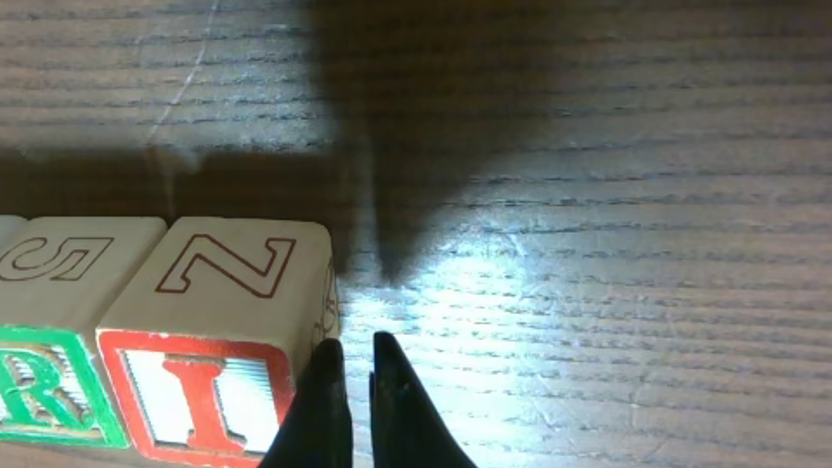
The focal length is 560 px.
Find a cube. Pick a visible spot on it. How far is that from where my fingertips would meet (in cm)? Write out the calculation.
Where the fingertips would meet: pixel (341, 385), depth ~ 9.5 cm
Cube: pixel (219, 319), depth ~ 8.0 cm
Forward = object depth - fingertip depth = 8.0 - 9.5 = -1.5 cm
Right of the fingertips ~ -1.7 cm
Down from the fingertips ~ -1.5 cm
Total distance = sqrt(forward**2 + right**2 + down**2) = sqrt((-1.5)**2 + (-1.7)**2 + (-1.5)**2) = 2.7 cm
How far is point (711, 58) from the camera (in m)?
0.077
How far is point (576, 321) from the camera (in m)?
0.103
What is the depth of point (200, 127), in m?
0.096
